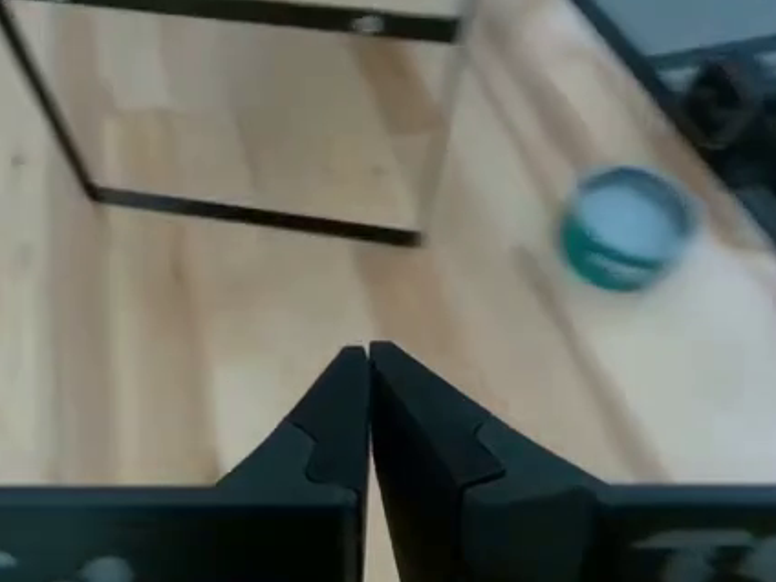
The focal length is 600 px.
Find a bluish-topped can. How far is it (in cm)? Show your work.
Location: (630, 220)
Endpoints: (594, 282), (656, 174)
Size in the image = √((656 − 594)² + (282 − 174)²) = 125 px
Real size ≈ 7.1 cm
Depth = focal length × real size ÷ size in the image = 600 × 7.1 ÷ 125 = 34.1 cm
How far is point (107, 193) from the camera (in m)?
0.362
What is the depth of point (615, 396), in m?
0.289
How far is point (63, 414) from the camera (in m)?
0.288
